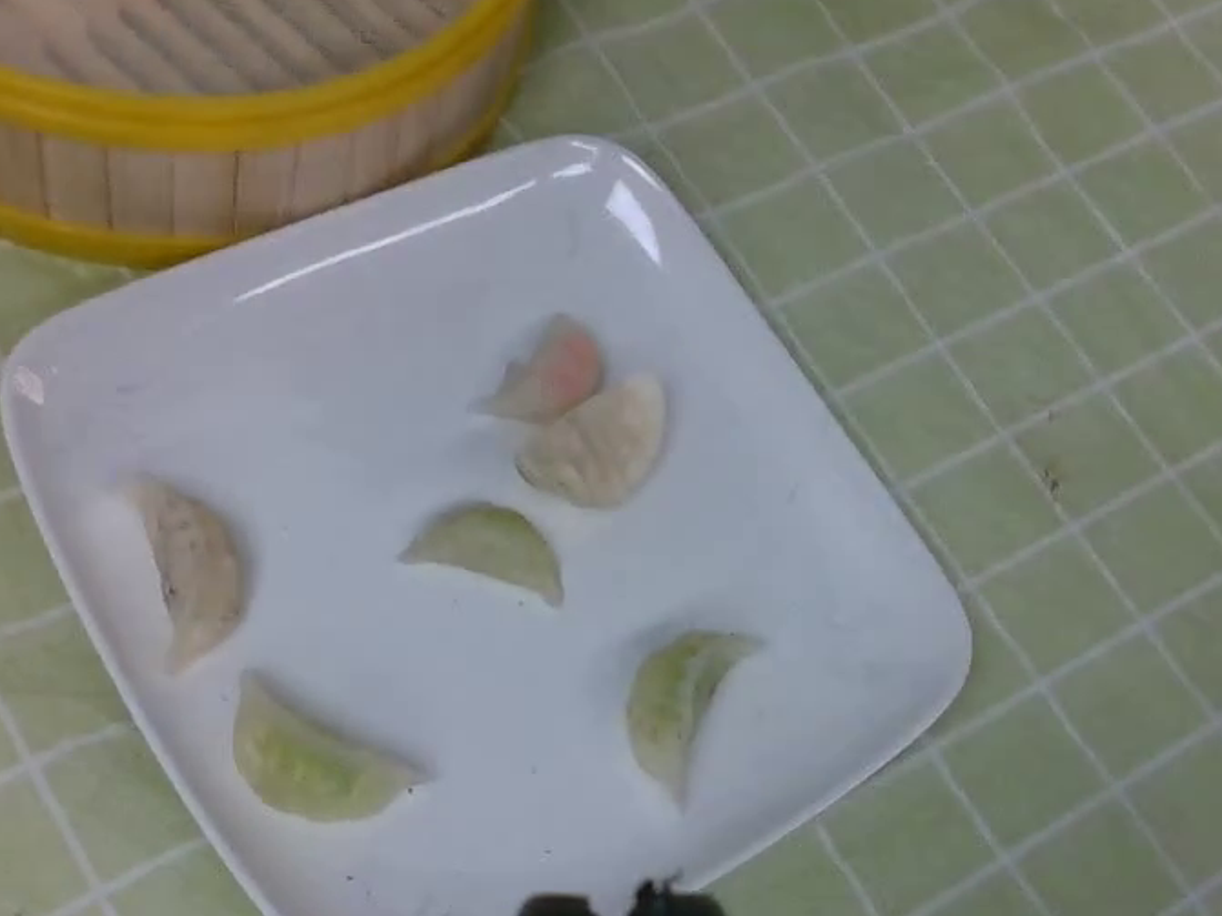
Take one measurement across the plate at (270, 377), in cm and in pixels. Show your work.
Physical size ≈ 23.5 cm
Edge pixels: (140, 727), (804, 377)
Size in pixels = √((804 - 140)² + (727 - 377)²) = 751 px
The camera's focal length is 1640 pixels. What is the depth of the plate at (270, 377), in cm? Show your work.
Depth = focal length · physical size / size in pixels = 1640 · 23.5 / 751 = 51.3 cm
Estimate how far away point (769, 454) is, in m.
0.53
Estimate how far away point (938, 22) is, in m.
0.64
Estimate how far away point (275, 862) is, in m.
0.44
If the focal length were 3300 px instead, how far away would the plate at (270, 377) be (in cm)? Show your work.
Depth = focal length · physical size / size in pixels = 3300 · 23.5 / 751 = 103.3 cm
